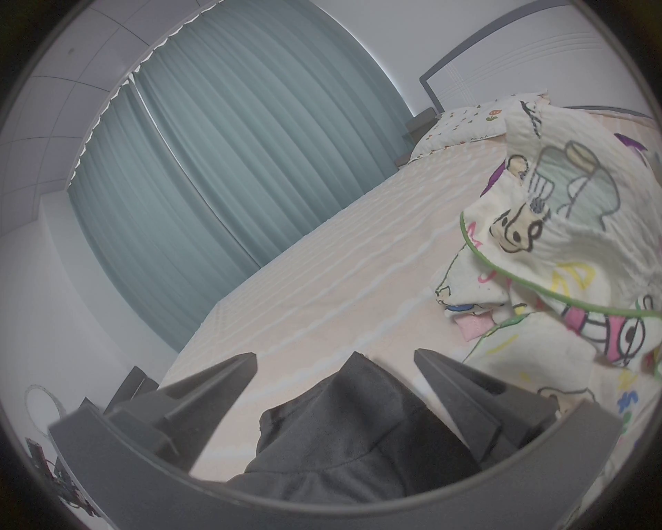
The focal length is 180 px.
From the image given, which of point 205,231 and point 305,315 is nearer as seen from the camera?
point 305,315

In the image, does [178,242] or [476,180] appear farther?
[178,242]

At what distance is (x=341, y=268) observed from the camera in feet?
1.162

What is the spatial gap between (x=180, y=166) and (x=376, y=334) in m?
1.701

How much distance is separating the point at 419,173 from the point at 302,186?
0.866m

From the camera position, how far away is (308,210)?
4.173 feet

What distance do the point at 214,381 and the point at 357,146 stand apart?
1446 millimetres

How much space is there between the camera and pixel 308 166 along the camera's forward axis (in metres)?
1.165

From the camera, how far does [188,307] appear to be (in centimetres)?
147.9

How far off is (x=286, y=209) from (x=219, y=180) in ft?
1.822

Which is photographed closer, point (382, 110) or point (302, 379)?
point (302, 379)

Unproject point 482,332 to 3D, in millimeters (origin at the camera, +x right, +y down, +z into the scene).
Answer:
(112, 50, 102)

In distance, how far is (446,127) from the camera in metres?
0.583

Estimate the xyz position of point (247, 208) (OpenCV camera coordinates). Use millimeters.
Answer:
(-609, -416, 1212)

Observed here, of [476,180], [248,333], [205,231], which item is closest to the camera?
[476,180]

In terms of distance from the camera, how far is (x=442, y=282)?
0.135m

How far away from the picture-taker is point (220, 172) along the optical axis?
108.6cm

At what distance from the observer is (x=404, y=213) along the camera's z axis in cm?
37.0

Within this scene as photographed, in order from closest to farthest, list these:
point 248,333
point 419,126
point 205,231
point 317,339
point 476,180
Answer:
point 317,339 → point 476,180 → point 248,333 → point 419,126 → point 205,231

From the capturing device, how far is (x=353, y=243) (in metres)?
0.421

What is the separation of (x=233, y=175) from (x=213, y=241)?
542mm

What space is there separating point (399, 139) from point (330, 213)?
32.19 inches

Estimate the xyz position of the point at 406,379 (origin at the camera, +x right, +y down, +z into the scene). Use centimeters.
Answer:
(6.0, 8.9, 11.9)
